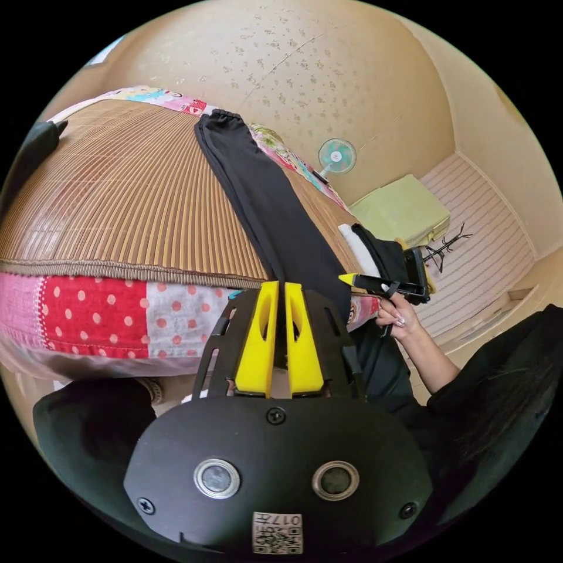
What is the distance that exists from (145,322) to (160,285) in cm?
4.0

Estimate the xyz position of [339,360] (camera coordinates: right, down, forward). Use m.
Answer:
(0.026, 0.034, 0.071)

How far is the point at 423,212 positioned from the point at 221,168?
2.759m

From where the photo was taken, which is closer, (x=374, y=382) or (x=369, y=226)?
(x=374, y=382)

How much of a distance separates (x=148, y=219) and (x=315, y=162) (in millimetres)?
2121

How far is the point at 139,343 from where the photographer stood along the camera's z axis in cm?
11.9

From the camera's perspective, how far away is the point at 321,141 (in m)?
1.395

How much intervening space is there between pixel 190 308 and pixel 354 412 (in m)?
0.170

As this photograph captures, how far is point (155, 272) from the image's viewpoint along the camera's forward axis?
0.447 ft

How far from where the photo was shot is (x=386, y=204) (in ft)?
6.888

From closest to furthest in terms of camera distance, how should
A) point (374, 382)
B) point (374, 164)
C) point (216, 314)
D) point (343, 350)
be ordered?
1. point (343, 350)
2. point (216, 314)
3. point (374, 382)
4. point (374, 164)

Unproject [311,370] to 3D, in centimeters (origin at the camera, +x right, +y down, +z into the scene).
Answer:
(1.2, 3.7, 6.7)

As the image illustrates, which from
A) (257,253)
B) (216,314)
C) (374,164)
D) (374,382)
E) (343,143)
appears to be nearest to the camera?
(216,314)

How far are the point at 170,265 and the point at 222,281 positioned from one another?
63 mm

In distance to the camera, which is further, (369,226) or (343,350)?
(369,226)

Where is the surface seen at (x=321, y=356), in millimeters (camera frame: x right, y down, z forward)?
(18, 32, 73)

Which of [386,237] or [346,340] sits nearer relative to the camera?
[346,340]

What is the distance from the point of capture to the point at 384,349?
0.469m

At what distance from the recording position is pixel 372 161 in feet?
5.613

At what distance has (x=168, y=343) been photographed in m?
0.143

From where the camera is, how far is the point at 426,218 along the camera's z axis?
172.9cm

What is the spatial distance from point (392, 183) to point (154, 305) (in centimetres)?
318.1

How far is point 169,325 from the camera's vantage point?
0.468 feet
